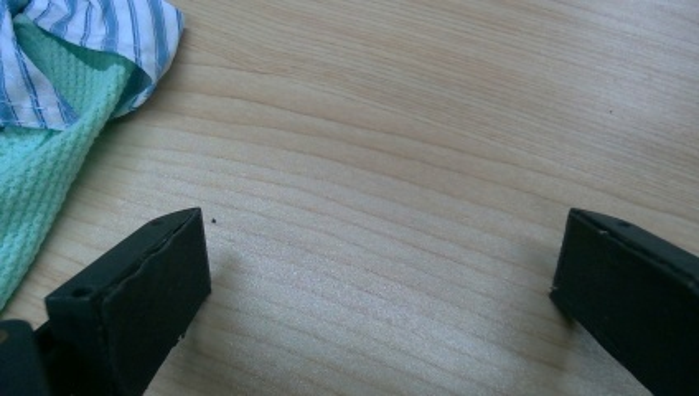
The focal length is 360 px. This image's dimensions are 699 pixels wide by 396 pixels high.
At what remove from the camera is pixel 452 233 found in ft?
0.332

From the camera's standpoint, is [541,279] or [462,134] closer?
[541,279]

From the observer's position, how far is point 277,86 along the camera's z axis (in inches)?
4.99

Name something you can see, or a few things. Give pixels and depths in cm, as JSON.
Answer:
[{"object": "blue-striped collar", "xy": [99, 42], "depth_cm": 11.5}]

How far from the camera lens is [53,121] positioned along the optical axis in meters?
0.103

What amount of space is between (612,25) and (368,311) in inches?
5.74

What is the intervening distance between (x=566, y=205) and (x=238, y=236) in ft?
0.315

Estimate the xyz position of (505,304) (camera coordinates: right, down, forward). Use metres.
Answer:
(0.040, 0.027, 0.092)

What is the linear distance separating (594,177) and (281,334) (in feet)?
0.338

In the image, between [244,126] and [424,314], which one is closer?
[424,314]

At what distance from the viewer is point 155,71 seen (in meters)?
0.118

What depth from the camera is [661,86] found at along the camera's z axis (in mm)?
126

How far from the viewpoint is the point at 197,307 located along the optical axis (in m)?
0.085

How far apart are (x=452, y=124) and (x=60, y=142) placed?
117 millimetres

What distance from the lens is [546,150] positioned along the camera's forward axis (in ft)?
0.374

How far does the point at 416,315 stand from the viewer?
91 millimetres

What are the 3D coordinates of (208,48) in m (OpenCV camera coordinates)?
(-0.054, -0.057, 0.136)

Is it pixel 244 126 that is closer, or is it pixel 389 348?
pixel 389 348
